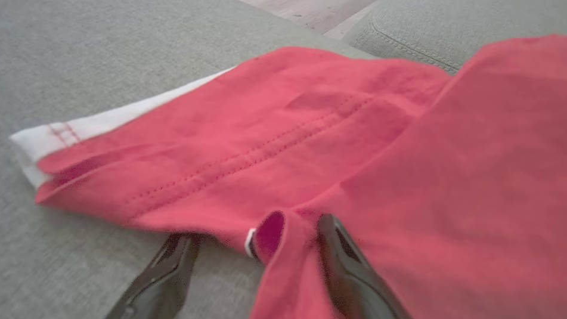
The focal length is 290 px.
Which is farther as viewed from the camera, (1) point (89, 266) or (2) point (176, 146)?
(2) point (176, 146)

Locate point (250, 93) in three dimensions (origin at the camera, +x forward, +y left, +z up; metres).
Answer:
(0.146, 0.016, 0.031)

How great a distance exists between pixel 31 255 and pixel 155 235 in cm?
3.6

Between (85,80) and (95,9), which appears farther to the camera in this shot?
(95,9)

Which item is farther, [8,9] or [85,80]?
[8,9]

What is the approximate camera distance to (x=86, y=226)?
0.086 m

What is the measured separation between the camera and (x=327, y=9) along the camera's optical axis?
1.315m

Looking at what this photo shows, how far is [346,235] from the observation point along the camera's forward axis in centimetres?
9.3

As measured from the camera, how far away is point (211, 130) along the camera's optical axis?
12.3cm

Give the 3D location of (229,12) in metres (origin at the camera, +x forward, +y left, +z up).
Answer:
(0.231, 0.040, 0.108)

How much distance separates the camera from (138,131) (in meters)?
0.112

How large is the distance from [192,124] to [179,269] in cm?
6.6

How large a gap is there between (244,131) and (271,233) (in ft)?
0.154

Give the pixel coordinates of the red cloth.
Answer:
[408, 140]

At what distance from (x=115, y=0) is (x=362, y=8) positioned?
136.1cm

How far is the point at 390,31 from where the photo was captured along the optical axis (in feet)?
1.278

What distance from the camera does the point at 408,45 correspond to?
37.8 cm

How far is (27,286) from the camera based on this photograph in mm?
71
